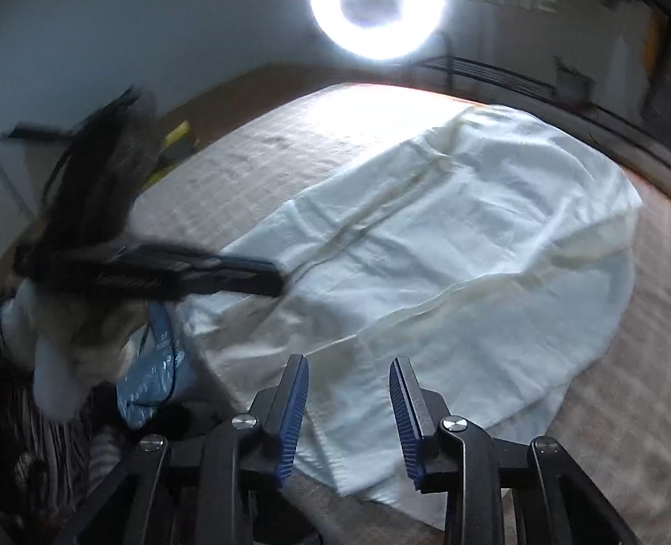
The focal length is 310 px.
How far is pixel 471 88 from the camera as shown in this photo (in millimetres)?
1198

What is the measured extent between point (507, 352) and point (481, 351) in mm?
23

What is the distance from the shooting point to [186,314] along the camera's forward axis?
29.3 centimetres

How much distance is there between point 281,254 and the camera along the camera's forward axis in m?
0.321

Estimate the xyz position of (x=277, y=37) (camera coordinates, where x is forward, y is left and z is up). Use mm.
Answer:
(2229, 544, 2130)

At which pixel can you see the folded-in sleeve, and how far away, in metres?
(471, 336), 0.231 metres

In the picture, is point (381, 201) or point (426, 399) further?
point (381, 201)

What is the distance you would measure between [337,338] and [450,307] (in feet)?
0.320

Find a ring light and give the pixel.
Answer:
(377,6)

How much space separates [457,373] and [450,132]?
1.134ft

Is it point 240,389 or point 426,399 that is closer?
point 426,399

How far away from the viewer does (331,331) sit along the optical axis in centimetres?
25.6

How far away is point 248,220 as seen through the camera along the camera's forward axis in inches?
15.11

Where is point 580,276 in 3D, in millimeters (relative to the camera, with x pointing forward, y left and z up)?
(243, -242, -2)

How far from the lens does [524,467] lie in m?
0.057

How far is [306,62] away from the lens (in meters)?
2.192

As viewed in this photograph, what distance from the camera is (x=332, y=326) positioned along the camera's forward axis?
0.849 ft

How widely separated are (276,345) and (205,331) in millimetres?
75

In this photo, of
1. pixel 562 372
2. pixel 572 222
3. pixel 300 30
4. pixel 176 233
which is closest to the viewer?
pixel 562 372
